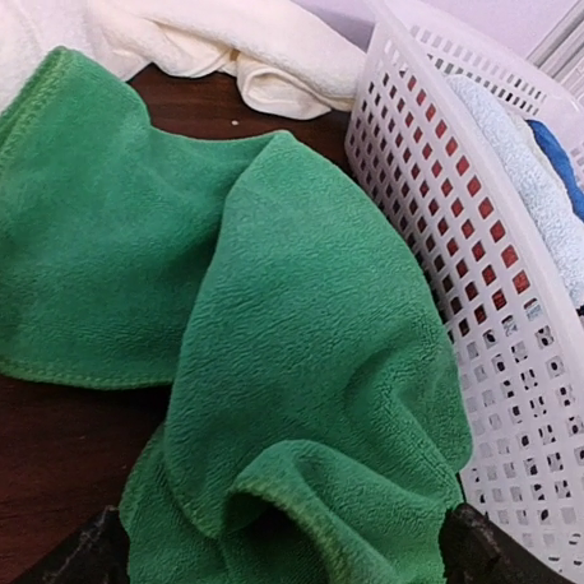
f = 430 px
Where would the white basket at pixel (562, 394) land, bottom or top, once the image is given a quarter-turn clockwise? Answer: bottom
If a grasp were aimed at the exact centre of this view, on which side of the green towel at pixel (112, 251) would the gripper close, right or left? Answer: right
